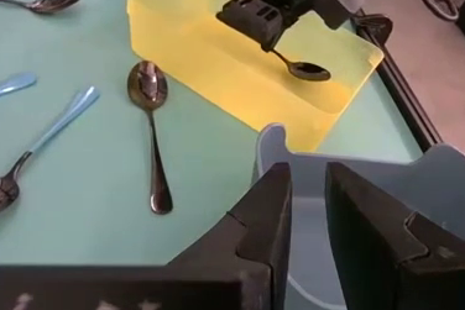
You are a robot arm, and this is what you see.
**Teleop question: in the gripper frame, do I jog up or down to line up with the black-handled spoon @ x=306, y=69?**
down

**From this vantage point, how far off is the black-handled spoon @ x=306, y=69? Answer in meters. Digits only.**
0.496

